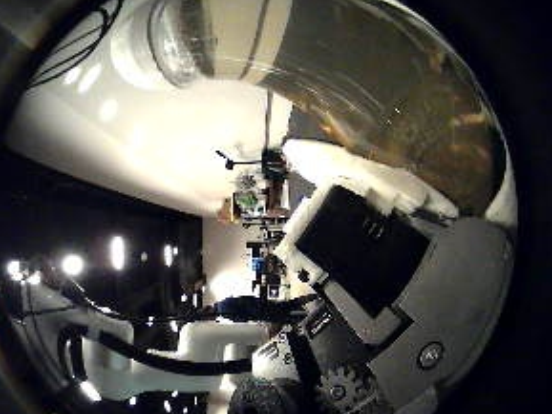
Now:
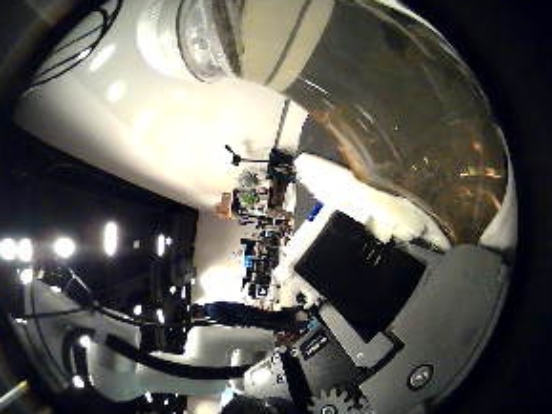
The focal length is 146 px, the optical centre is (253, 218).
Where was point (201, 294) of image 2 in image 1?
[212, 300]
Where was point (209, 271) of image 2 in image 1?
[218, 278]
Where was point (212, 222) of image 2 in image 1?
[217, 228]
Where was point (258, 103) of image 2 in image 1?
[242, 106]
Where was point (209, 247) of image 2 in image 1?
[216, 254]
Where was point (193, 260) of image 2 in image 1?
[202, 268]
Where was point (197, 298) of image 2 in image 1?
[208, 303]
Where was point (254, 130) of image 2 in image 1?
[244, 133]
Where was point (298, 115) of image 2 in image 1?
[283, 109]
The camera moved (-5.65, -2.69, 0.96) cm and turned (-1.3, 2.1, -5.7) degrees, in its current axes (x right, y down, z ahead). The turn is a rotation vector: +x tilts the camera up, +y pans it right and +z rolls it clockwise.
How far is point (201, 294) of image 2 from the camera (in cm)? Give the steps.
Match in image 1: (212, 300)
Lens distortion: too large to triangulate
Estimated depth ≈ 555.3 cm
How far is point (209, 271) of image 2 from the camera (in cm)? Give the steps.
Match in image 1: (218, 278)
Lens distortion: small
Corrected for the turn = (218, 278) rotated by (1.3, -2.1, 5.7) degrees = (207, 271)
Disparity in x = 207 − 209 = -2 px, too small to triangulate
Estimated depth ≈ 559.6 cm
